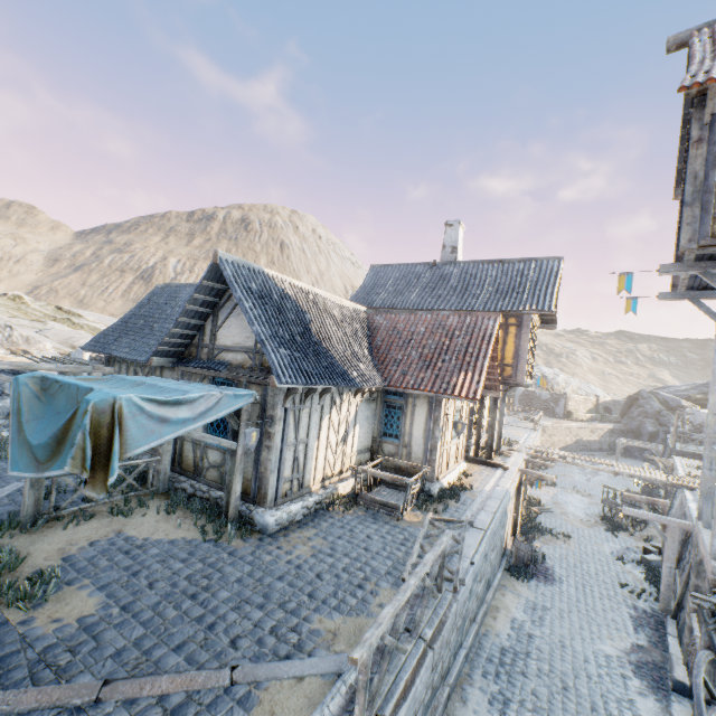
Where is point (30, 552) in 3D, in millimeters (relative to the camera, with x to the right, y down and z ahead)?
(-5931, 3518, 6488)

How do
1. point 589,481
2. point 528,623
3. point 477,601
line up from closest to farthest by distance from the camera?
1. point 477,601
2. point 528,623
3. point 589,481

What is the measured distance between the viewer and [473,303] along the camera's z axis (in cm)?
1664

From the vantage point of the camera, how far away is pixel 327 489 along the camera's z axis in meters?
10.1

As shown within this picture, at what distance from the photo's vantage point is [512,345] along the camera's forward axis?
1573 centimetres

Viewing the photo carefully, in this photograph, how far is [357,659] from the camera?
3.54 meters

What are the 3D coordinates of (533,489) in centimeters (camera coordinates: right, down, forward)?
(1203, 903, 2459)

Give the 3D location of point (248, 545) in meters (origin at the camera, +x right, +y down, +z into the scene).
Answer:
(-2.29, 3.93, 7.52)

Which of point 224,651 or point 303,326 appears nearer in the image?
point 224,651

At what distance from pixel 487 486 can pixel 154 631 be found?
439 inches

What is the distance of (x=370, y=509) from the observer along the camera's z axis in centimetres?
1005

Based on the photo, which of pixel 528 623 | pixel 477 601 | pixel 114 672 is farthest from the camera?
pixel 528 623

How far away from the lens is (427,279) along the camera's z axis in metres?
19.1

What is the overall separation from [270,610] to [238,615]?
1.57 feet

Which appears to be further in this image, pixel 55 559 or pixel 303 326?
pixel 303 326

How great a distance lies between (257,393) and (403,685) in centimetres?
618

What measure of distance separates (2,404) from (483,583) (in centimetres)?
1783

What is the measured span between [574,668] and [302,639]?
745cm

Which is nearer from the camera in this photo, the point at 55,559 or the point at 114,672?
the point at 114,672

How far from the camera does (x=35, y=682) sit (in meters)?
4.13

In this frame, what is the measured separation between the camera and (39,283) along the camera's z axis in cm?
6731

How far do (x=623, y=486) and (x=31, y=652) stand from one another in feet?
115

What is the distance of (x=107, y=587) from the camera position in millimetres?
5789
